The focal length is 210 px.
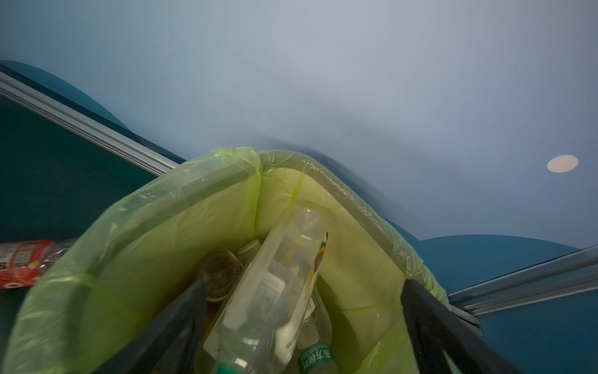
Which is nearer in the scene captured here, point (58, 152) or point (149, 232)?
point (149, 232)

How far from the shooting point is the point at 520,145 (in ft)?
0.794

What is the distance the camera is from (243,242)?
0.302 meters

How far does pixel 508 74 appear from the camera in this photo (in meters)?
0.208

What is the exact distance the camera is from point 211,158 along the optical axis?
198mm

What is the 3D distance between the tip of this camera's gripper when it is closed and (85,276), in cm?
13.9

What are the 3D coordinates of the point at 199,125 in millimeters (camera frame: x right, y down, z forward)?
(-187, -80, 386)

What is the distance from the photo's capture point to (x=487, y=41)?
19.8cm

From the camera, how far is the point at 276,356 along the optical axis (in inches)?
7.23

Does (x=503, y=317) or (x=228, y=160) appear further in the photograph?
(x=503, y=317)

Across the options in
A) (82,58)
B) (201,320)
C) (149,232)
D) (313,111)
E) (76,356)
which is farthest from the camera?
(82,58)

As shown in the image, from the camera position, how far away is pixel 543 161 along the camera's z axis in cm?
24.5

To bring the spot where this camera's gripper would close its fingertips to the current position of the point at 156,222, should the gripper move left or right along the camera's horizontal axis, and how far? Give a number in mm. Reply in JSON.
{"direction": "left", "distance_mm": 115}

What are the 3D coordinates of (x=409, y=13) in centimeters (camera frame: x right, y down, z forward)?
(10.5, -14.4, 20.3)

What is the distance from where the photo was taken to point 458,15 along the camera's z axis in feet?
0.634

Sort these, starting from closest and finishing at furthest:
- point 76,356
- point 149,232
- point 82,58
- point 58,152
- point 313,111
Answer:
1. point 76,356
2. point 149,232
3. point 313,111
4. point 82,58
5. point 58,152

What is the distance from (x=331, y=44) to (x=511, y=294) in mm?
496

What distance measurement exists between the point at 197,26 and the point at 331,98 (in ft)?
0.648

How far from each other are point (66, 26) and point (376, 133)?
0.523 metres

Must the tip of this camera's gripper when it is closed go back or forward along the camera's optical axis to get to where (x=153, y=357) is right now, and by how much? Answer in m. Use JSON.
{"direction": "back", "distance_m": 0.031}

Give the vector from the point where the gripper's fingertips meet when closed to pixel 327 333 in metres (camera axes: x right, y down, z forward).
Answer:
(0.033, 0.133, 0.159)

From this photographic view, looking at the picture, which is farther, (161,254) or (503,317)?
(503,317)

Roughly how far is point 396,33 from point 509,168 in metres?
0.212

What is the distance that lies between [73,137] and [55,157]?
61 millimetres

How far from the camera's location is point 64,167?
0.448 m

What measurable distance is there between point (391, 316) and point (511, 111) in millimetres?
245

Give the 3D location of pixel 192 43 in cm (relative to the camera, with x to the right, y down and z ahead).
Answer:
(-15.1, -16.7, 29.1)
